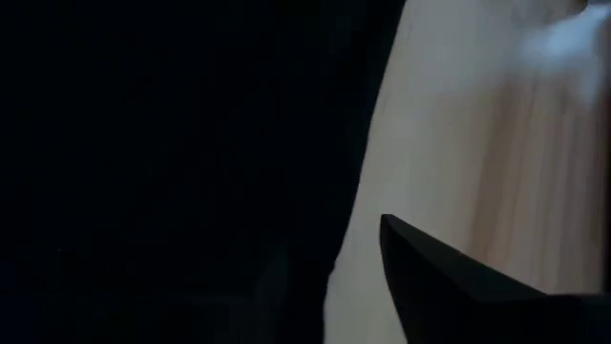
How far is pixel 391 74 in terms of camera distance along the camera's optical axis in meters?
0.155

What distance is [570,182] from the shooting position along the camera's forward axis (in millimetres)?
285

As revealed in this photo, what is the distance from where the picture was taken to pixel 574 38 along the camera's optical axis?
306 millimetres

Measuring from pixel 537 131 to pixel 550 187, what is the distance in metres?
0.051

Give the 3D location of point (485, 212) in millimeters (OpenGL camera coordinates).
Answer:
(116, -25, -198)

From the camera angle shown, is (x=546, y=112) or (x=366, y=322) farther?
(x=546, y=112)

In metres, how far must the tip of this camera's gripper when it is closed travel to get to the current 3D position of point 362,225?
0.033

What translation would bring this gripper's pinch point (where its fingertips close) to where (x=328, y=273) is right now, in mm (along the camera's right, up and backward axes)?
(-1, -22, -17)

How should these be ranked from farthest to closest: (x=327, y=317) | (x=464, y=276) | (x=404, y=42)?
(x=404, y=42) → (x=327, y=317) → (x=464, y=276)

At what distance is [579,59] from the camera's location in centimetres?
31.1

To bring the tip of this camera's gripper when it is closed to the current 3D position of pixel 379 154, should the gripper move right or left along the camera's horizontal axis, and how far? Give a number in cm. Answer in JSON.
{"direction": "right", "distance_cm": 2.4}

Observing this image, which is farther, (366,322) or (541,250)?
(541,250)

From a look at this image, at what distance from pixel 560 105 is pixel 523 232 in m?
0.138

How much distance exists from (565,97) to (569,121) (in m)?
0.023

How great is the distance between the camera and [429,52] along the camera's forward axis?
0.173 metres

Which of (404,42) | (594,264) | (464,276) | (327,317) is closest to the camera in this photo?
(464,276)

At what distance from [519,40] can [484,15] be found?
5.3 centimetres

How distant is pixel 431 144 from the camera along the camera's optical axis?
17.0cm

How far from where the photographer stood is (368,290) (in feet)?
0.457

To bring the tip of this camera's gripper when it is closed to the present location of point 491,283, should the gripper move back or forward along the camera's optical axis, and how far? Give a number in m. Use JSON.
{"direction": "back", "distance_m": 0.048}

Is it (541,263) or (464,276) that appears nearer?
(464,276)

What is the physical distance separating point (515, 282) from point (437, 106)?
131mm

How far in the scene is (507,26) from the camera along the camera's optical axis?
0.228 m

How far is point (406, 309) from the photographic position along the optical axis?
0.279ft

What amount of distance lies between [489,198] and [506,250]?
0.139 ft

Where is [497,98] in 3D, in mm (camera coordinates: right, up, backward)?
(134, 52, -215)

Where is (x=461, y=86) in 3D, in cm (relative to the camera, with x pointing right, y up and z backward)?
(9.5, 5.3, -18.9)
